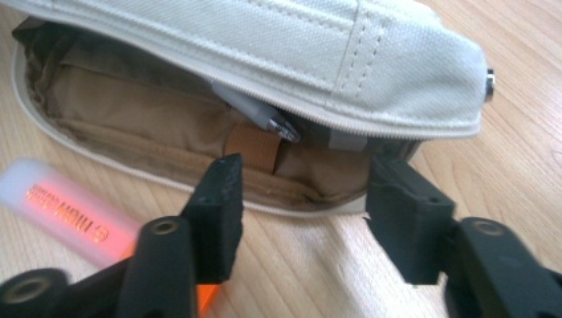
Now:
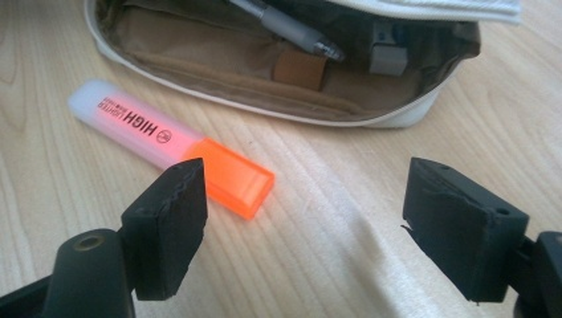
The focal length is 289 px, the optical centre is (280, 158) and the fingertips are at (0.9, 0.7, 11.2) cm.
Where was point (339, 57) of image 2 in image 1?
[295, 138]
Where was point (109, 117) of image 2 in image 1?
[39, 209]
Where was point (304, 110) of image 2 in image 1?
[258, 195]
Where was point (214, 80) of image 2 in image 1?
[160, 157]
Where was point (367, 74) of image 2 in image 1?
[326, 150]
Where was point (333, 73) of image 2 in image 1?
[289, 149]
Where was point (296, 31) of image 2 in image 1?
[249, 104]
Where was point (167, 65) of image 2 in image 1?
[109, 138]
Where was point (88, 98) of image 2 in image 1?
[15, 186]
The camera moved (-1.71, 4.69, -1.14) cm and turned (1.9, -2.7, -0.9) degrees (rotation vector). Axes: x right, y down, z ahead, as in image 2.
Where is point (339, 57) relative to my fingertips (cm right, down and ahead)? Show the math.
In image 1: (295, 138)
Lens distortion: small
Without the rotation = (295, 138) rotated by (-1.9, 2.7, 0.9) degrees = (309, 148)
Shift in y = 148 − 57 = 91 px
Pixels from centre = 148 − 158 = -10 px
Depth = (focal length × move down − pixels from centre × move ahead) ÷ shift = (289 × 4.69 − (-10) × (-1.14)) ÷ 91 = (1355.41 − 11.4) ÷ 91 = 1344.01 ÷ 91 = 14.8 cm
Right of the camera = (x − centre x) × depth ÷ focal length = (339 − 280) × 14.8 ÷ 289 = 3.0 cm
Down from the camera = (y − centre y) × depth ÷ focal length = (57 − 158) × 14.8 ÷ 289 = -5.2 cm
From the fingertips = (right, down, depth) − fingertips = (3.0, -5.2, 14.8) − (0.9, 0.7, 11.2) = (2.1, -5.9, 3.6) cm
Between the fingers? no
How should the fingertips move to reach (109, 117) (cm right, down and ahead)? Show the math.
In image 1: (39, 209)
Lens distortion: small
Without the rotation = (39, 209) rotated by (-1.9, 2.7, 0.9) degrees = (59, 213)
Shift in y = 213 − 117 = 96 px
Pixels from centre = 213 − 158 = 55 px
Depth = (focal length × move down − pixels from centre × move ahead) ÷ shift = (289 × 4.69 − 55 × (-1.14)) ÷ 96 = (1355.41 − (-62.7)) ÷ 96 = 1418.11 ÷ 96 = 14.8 cm
Right of the camera = (x − centre x) × depth ÷ focal length = (109 − 280) × 14.8 ÷ 289 = -8.8 cm
Down from the camera = (y − centre y) × depth ÷ focal length = (117 − 158) × 14.8 ÷ 289 = -2.1 cm
From the fingertips = (right, down, depth) − fingertips = (-8.8, -2.1, 14.8) − (0.9, 0.7, 11.2) = (-9.7, -2.8, 3.6) cm
Between the fingers? no
